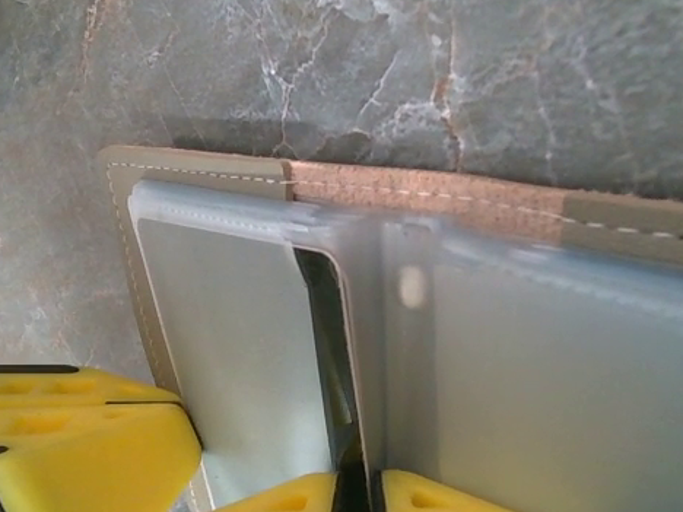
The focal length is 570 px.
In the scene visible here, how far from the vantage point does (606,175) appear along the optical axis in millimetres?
61

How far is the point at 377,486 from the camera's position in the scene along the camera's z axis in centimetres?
8.9

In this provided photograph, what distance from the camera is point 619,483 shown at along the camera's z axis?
0.224ft

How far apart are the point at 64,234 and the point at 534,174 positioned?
0.157 meters

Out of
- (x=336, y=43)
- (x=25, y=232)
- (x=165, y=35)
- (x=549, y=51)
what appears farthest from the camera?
(x=25, y=232)

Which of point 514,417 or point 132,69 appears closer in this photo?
point 514,417

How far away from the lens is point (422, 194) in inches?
3.28

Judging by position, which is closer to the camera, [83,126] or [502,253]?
[502,253]

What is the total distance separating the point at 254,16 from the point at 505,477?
0.081 meters

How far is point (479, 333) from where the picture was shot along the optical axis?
78 mm

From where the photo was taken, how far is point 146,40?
0.117m

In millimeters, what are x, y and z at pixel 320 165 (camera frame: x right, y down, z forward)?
(-3, -14, 91)

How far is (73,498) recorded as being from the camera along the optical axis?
0.101m

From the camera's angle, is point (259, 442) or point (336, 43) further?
point (259, 442)

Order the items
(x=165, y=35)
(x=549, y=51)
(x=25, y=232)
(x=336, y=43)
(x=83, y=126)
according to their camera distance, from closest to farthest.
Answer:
1. (x=549, y=51)
2. (x=336, y=43)
3. (x=165, y=35)
4. (x=83, y=126)
5. (x=25, y=232)

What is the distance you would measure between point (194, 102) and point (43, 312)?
0.485 ft

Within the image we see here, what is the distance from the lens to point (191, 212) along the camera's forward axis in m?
0.115

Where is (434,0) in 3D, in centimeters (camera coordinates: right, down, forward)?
(1.1, -3.1, 7.0)

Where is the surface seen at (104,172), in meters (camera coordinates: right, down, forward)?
(-0.059, -0.020, 0.144)

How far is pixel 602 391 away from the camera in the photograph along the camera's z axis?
6.7cm

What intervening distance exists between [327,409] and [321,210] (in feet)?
0.115
